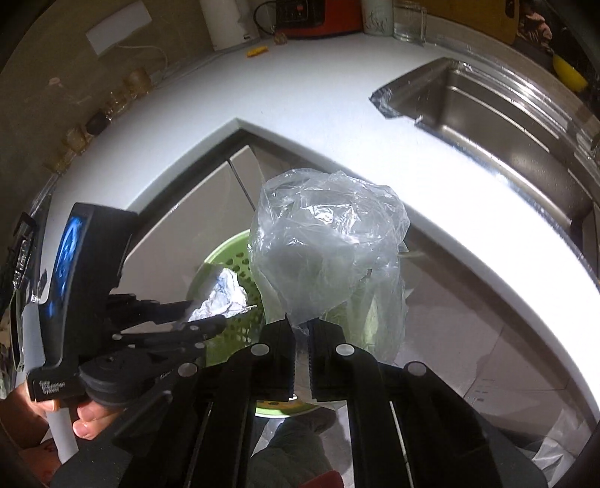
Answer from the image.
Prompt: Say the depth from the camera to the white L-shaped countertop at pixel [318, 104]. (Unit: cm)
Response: 22.0 centimeters

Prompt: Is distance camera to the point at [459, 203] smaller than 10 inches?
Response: yes

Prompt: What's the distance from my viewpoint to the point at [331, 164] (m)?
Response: 0.180 meters

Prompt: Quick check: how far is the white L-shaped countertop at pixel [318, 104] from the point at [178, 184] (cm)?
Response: 18.6 centimeters

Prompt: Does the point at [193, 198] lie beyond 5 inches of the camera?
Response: yes

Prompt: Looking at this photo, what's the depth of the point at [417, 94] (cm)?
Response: 27.2 centimeters

